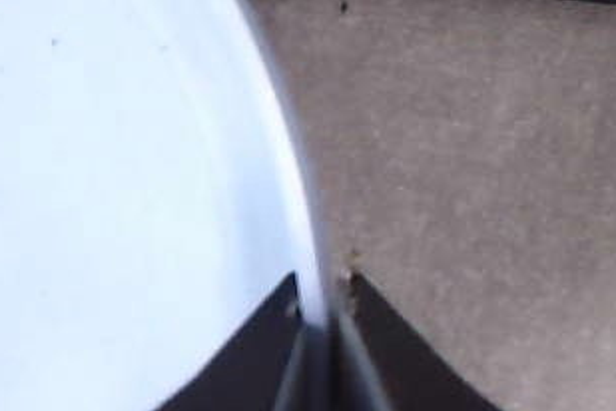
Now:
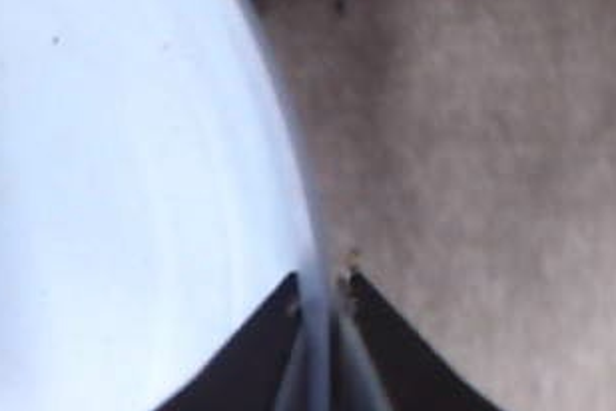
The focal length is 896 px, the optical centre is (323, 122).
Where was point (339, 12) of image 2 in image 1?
[344, 12]
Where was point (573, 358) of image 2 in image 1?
[465, 272]
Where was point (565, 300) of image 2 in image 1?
[467, 232]
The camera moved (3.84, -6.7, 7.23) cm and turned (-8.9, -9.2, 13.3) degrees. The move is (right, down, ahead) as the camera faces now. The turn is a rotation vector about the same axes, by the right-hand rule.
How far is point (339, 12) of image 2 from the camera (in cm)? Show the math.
In image 1: (344, 12)
Lens distortion: small
Corrected for the turn = (344, 12) rotated by (8.9, 9.2, -13.3) degrees = (448, -154)
Parallax in y = -154 − 12 = -166 px
Pixels from centre = -154 − 122 = -276 px
Depth = (focal length × move down − pixels from centre × move ahead) / parallax = (896 × (-6.7) − (-276) × 7.23) / (-166) = (-6003.2 − (-1995.48)) / (-166) = -4007.72 / (-166) = 24.1 cm
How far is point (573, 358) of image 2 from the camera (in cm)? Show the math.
In image 1: (465, 272)
Lens distortion: small
Corrected for the turn = (465, 272) rotated by (8.9, 9.2, -13.3) degrees = (630, 81)
Parallax in y = 81 − 358 = -277 px
Pixels from centre = 81 − 122 = -41 px
Depth = (focal length × move down − pixels from centre × move ahead) / parallax = (896 × (-6.7) − (-41) × 7.23) / (-277) = (-6003.2 − (-296.43)) / (-277) = -5706.77 / (-277) = 20.6 cm
